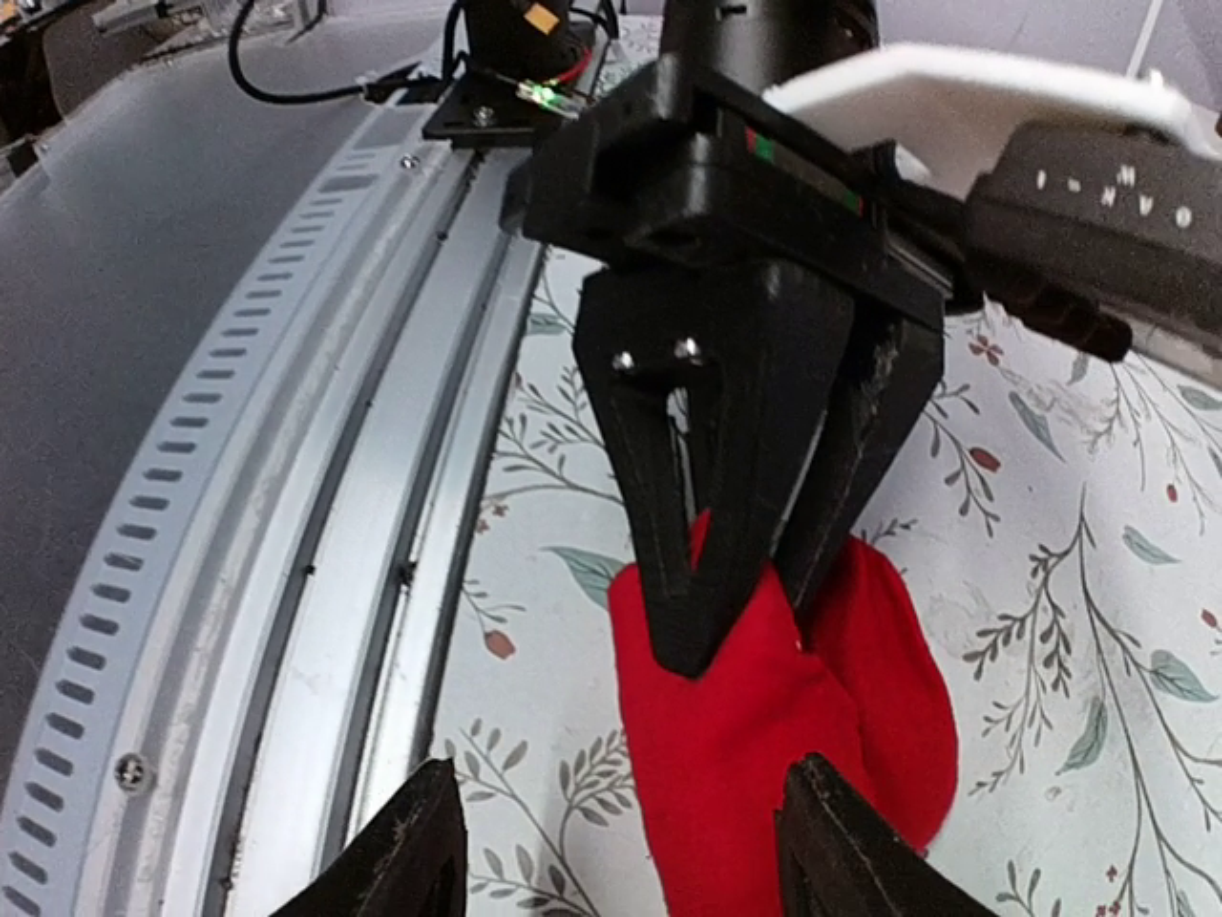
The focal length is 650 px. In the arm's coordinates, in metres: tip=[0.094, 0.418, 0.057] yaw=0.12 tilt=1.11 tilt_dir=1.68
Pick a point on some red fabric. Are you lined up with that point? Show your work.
Red fabric: pixel (715, 740)
Going straight down, the gripper lands at: (622, 817)
Gap right in the picture ~ 0.017 m
Gap up in the picture ~ 0.010 m
Picture right, in the arm's axes = (cos(yaw), sin(yaw)) = (cos(0.12), sin(0.12)) = (0.993, 0.120)
Picture up, in the arm's axes = (-sin(yaw), cos(yaw)) = (-0.120, 0.993)
Move = gap right * picture right + gap up * picture up = 0.017 * (0.993, 0.120) + 0.010 * (-0.120, 0.993) = (0.016, 0.012) m
New position = tip + move = (0.094, 0.418) + (0.016, 0.012) = (0.110, 0.430) m
Distance to move = sqrt(0.016**2 + 0.012**2) = 0.02000 m
Lined up (within 0.02 m)? 0.02000 >= 0.02, so no
